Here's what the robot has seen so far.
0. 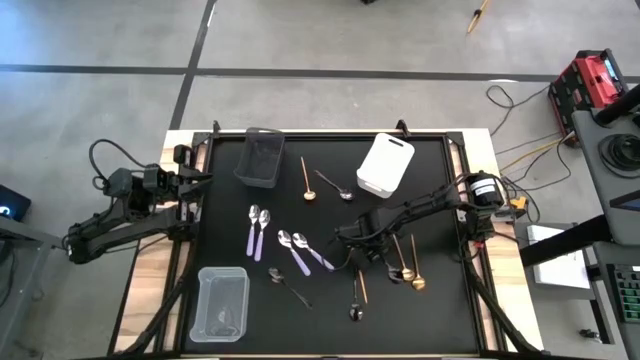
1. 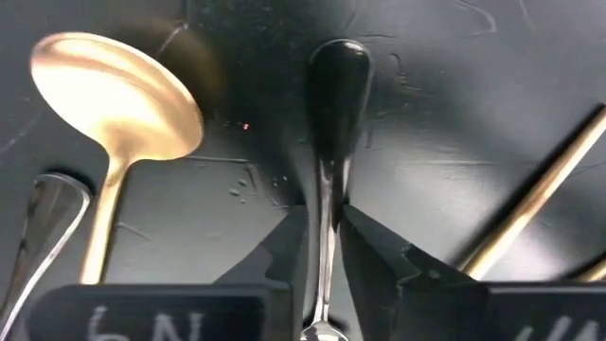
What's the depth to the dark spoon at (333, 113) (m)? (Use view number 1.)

Estimated at 0.090 m.

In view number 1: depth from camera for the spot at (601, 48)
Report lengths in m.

Somewhere near 0.089 m.

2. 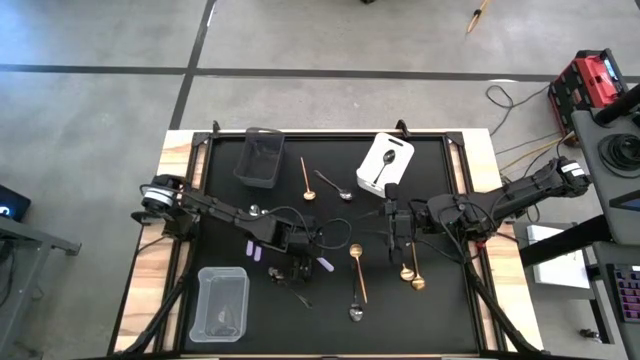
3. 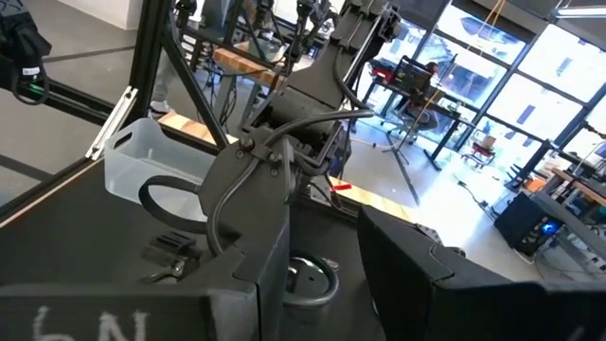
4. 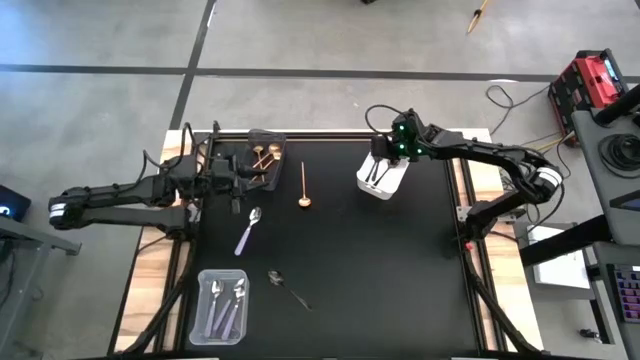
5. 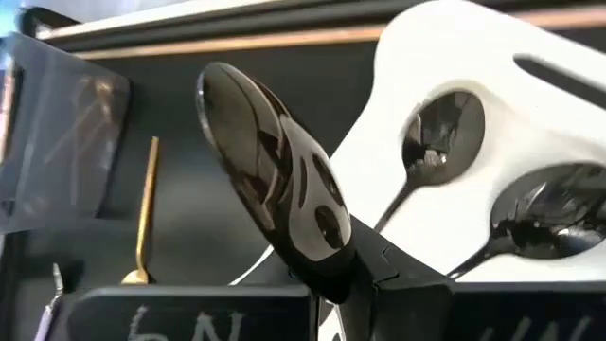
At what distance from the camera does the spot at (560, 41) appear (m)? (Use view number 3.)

Roughly 3.894 m from the viewpoint.

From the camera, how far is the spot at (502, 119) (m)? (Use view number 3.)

Depth: 4.328 m.

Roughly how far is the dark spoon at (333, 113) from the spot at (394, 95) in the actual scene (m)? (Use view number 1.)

My estimate is 0.019 m.

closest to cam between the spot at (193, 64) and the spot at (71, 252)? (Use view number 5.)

The spot at (193, 64) is nearer.

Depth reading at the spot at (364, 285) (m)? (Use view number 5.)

0.065 m.

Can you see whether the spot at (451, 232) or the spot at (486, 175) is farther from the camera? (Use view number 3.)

The spot at (486, 175) is farther.

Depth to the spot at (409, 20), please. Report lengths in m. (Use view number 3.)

That's 3.978 m.

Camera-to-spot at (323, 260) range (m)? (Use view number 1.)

It's about 0.118 m away.

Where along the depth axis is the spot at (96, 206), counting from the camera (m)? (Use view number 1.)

Around 0.103 m.

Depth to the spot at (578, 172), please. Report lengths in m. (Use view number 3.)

3.132 m from the camera.

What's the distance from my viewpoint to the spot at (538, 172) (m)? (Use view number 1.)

Approximately 0.109 m.

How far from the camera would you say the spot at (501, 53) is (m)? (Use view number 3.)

Approximately 4.038 m.

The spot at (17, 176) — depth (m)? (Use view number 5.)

Approximately 0.372 m.

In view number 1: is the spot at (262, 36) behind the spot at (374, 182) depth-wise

No

